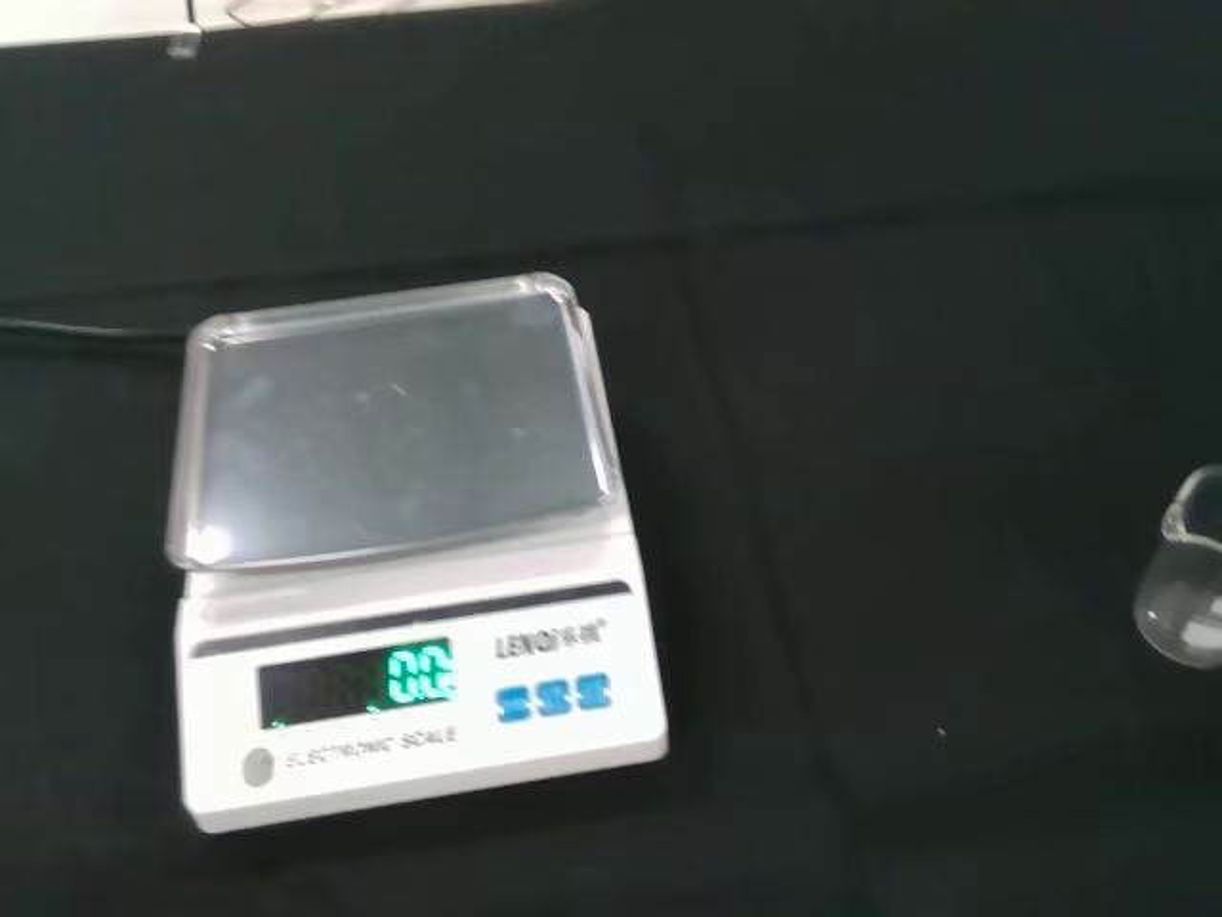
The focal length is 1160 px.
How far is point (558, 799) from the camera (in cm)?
47.1
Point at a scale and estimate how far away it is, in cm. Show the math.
Position in the image: (413, 610)
Endpoints: (186, 579), (629, 510)
Apparent span = sqrt((629 - 186)**2 + (579 - 510)**2) = 448 px
Real span ~ 18.2 cm
Distance = focal length * real span / apparent span = 1160 * 18.2 / 448 = 47.1 cm
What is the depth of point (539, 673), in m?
0.47
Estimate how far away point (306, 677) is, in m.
0.46
